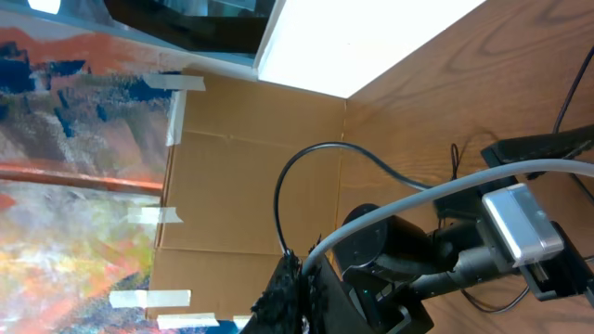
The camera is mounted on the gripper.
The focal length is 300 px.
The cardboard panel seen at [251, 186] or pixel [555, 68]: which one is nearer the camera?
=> pixel [555, 68]
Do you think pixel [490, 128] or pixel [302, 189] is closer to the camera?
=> pixel [490, 128]
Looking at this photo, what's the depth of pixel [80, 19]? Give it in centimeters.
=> 93.0 cm
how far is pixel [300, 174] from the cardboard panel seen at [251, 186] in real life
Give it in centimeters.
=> 18.2 cm
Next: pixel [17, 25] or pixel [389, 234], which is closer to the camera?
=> pixel [389, 234]
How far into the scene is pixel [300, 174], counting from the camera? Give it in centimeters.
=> 109.0 cm
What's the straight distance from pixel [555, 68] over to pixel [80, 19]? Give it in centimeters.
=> 120.4 cm
